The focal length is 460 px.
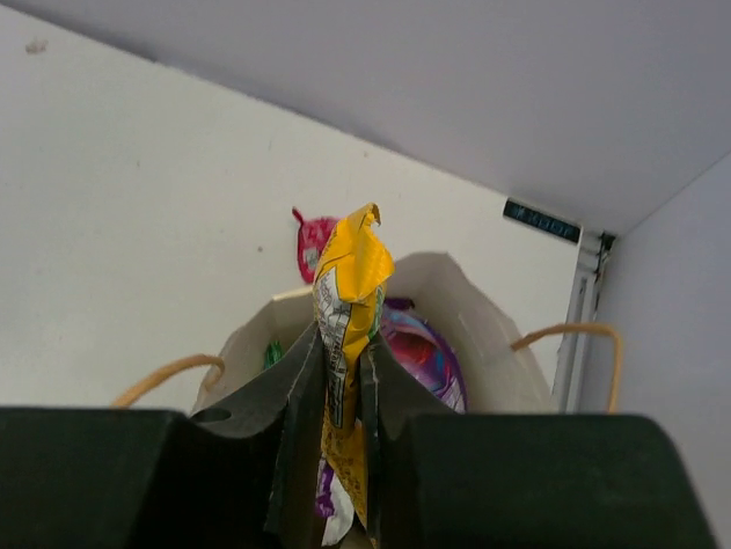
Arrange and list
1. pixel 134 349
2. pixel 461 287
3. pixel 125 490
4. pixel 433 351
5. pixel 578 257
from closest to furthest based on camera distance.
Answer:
pixel 125 490
pixel 461 287
pixel 433 351
pixel 134 349
pixel 578 257

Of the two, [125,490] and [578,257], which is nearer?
[125,490]

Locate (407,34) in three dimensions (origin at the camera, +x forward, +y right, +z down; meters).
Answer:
(0.496, 0.046, -0.262)

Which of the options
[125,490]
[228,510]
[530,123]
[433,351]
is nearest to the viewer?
[125,490]

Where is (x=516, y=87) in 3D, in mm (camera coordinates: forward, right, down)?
(503, 167, -207)

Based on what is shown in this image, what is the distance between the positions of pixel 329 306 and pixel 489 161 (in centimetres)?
54.9

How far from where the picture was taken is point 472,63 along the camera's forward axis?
49.8 cm

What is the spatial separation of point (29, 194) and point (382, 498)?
669mm

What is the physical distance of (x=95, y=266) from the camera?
53.0 centimetres

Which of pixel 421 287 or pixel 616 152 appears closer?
pixel 421 287

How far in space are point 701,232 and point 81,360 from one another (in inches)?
26.45

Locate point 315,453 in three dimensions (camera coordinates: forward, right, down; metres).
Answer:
(0.107, -0.012, 0.042)

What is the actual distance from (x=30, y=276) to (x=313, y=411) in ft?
1.837

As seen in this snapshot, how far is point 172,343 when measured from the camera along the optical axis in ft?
1.650

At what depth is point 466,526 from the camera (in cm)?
2.9

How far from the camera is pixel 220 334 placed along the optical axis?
0.514 m

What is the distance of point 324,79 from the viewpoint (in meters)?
0.594

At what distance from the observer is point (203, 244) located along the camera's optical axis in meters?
0.558

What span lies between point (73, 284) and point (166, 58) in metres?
0.366

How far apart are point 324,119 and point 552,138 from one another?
12.23 inches

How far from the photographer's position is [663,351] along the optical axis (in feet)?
1.486

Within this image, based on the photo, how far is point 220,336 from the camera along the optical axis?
51.2 centimetres

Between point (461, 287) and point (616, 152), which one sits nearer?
point (461, 287)
